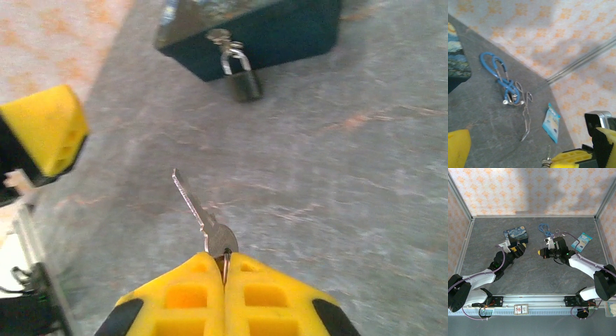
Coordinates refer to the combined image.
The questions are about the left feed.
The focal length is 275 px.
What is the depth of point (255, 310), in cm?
6.0
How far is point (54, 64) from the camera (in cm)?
58.0
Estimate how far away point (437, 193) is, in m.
0.17
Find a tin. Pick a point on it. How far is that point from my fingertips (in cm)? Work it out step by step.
Where the fingertips would meet: pixel (227, 269), depth ~ 9.3 cm
Tin: pixel (280, 28), depth ~ 22.2 cm
Forward = object depth - fingertip depth = 22.2 - 9.3 = 12.9 cm
Right of the fingertips ~ 4.3 cm
Down from the fingertips ~ -14.8 cm
Distance = sqrt(forward**2 + right**2 + down**2) = sqrt(12.9**2 + 4.3**2 + (-14.8)**2) = 20.1 cm
